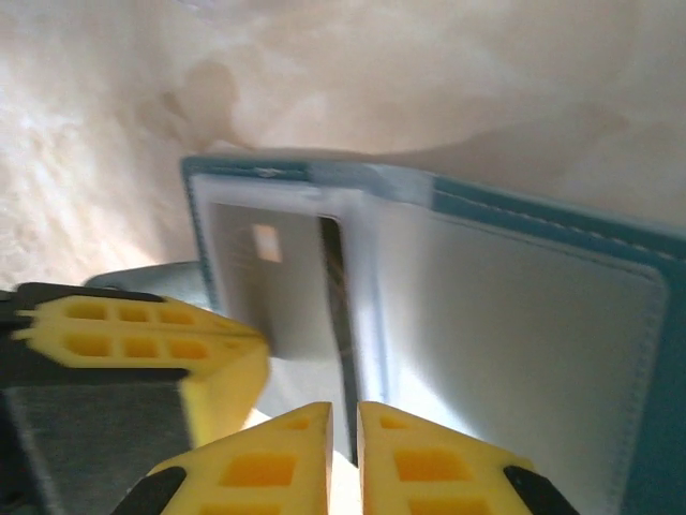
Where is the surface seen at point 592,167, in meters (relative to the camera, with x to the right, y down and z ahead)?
(0.046, -0.018, 0.078)

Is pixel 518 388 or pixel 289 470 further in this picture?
pixel 518 388

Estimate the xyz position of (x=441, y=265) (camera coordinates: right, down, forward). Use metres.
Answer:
(0.023, 0.001, 0.098)

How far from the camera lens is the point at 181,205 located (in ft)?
0.538

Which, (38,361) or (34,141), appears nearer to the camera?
(38,361)

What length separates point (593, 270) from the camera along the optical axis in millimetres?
81

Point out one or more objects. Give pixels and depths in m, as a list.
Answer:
- dark strip (333, 291): 0.113 m

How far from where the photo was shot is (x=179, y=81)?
137 millimetres

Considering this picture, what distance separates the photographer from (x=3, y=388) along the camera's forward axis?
0.264 ft

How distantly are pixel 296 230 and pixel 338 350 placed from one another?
36 mm

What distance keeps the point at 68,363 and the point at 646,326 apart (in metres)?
0.118

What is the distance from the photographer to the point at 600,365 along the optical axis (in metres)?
0.085

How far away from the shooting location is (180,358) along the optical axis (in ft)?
0.354

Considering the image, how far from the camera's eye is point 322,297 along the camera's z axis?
0.381 ft

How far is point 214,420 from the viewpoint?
0.354 feet

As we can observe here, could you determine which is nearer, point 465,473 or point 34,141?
point 465,473

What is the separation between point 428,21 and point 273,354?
0.351 ft

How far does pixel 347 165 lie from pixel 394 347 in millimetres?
49
